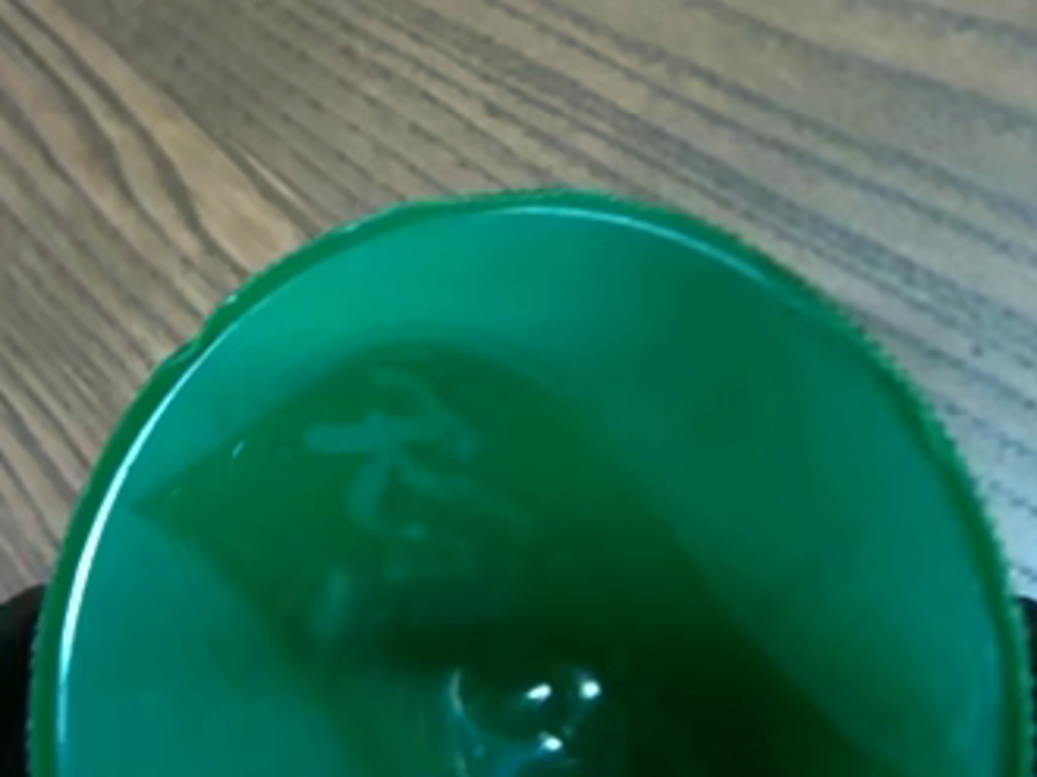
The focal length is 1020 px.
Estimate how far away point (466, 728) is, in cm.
8.5
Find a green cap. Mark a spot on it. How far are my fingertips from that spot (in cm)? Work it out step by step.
Where the fingertips would meet: pixel (554, 648), depth ~ 9.5 cm
Green cap: pixel (535, 574), depth ~ 8.4 cm
Ahead = object depth - fingertip depth = 8.4 - 9.5 = -1.1 cm
Right of the fingertips ~ -0.2 cm
Down from the fingertips ~ -1.0 cm
Distance = sqrt(ahead**2 + right**2 + down**2) = sqrt((-1.1)**2 + (-0.2)**2 + (-1.0)**2) = 1.5 cm
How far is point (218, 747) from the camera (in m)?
0.076
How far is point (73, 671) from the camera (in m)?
0.070
